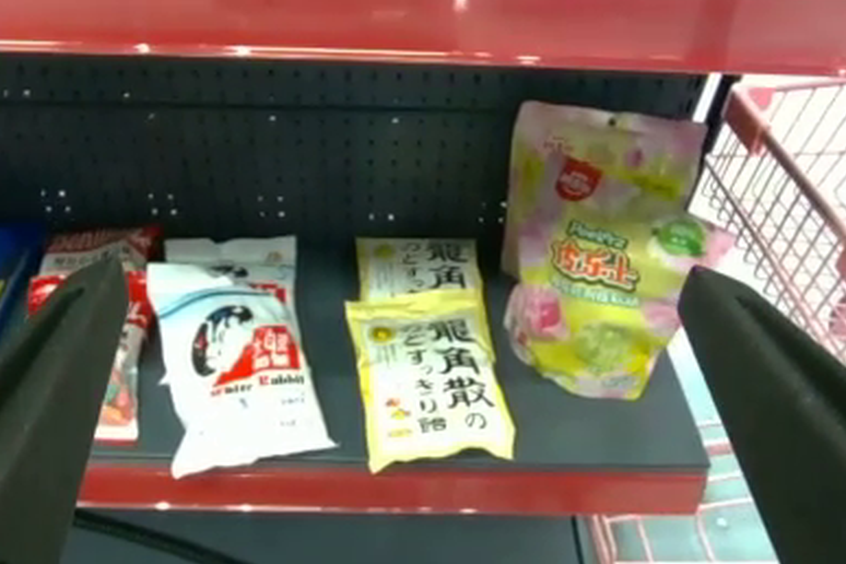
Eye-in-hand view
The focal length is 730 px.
> What's the grasp width for the snack packets?
11.5 cm
> Range to the snack packets?
63.9 cm
